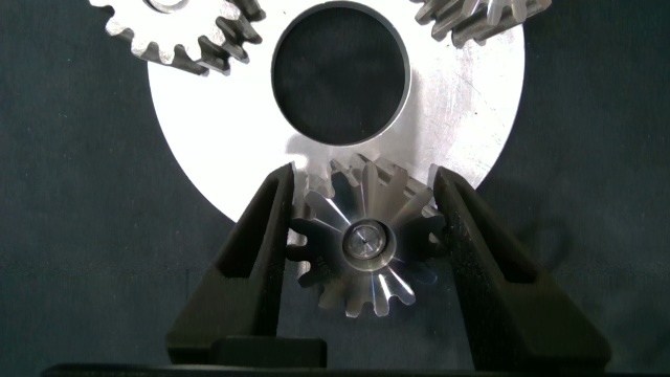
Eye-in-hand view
Q: Taking 5 centimetres as the threshold, is the larger gear at (364,249) beyond it from the camera? Answer yes or no.
A: Yes
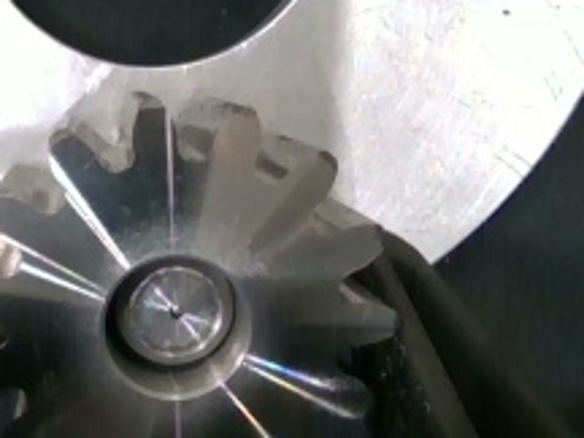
Q: Taking 6 centimetres as the threshold, is the larger gear at (171,342) beyond it from the camera? Answer yes or no.
A: Yes
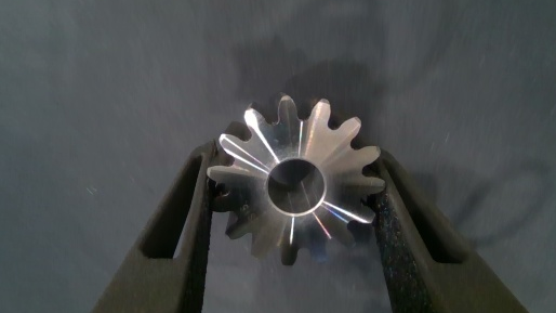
Q: Taking 9 centimetres as the threshold, is the point at (442,42) beyond it from the camera? Answer yes or no.
A: Yes
